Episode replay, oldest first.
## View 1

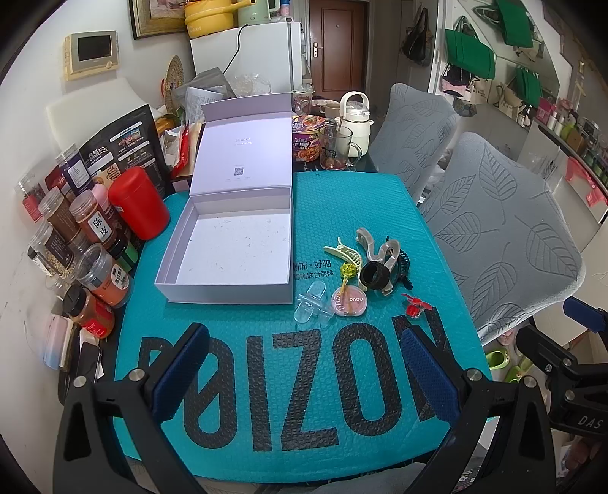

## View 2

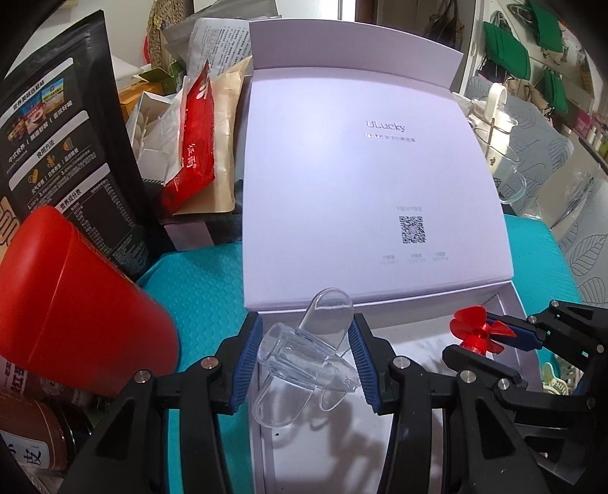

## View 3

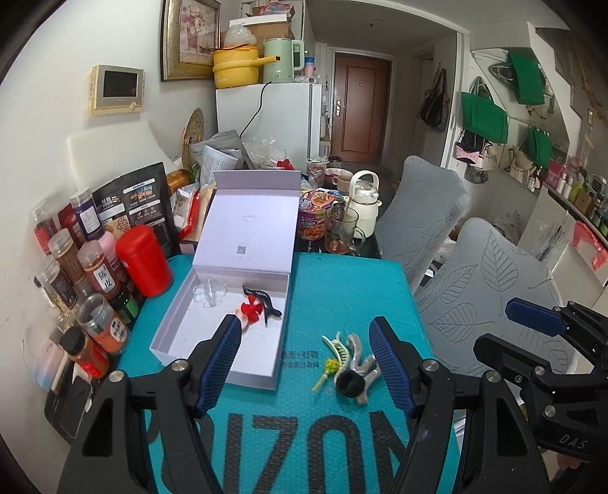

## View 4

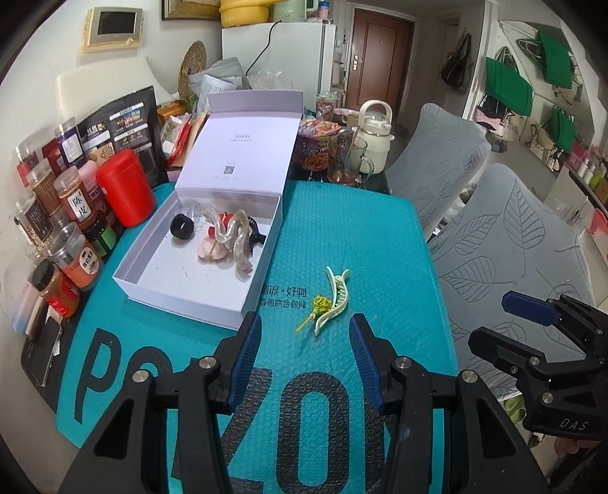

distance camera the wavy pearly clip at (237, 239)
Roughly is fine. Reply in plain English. Around 34 cm.
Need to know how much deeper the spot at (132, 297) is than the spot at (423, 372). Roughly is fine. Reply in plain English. Close to 23 cm.
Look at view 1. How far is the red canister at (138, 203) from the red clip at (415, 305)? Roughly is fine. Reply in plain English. Approximately 55 cm.
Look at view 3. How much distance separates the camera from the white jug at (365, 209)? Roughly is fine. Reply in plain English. Close to 61 cm.
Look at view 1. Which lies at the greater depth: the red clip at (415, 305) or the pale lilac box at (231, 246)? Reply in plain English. The pale lilac box.
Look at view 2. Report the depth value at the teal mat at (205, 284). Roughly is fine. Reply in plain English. Looks like 20 cm.
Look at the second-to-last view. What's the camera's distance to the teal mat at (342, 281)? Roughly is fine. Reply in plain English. The depth is 52 cm.
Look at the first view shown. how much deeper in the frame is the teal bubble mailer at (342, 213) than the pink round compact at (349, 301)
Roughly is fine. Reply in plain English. Approximately 13 cm.
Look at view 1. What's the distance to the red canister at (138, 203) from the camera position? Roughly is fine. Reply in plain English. It's roughly 38 cm from the lens.
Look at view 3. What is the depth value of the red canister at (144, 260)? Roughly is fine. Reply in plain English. 42 cm from the camera.
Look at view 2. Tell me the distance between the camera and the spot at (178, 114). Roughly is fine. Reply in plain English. Around 16 cm.
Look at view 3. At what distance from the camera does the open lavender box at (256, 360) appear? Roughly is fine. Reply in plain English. The camera is 38 cm from the open lavender box at (256, 360).
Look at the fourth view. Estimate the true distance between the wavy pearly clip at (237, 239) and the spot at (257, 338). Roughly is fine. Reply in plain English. Approximately 25 cm.
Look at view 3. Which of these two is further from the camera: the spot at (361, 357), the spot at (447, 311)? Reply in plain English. Farther: the spot at (447, 311)
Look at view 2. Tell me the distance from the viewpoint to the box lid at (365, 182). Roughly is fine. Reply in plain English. The camera is 15 cm from the box lid at (365, 182).
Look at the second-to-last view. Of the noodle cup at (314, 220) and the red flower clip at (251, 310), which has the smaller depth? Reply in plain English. That's the red flower clip.
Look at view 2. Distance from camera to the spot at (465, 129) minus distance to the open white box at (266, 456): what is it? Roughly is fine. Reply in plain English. About 6 cm further away.
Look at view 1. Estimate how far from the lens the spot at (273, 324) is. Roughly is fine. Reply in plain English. Close to 34 cm.
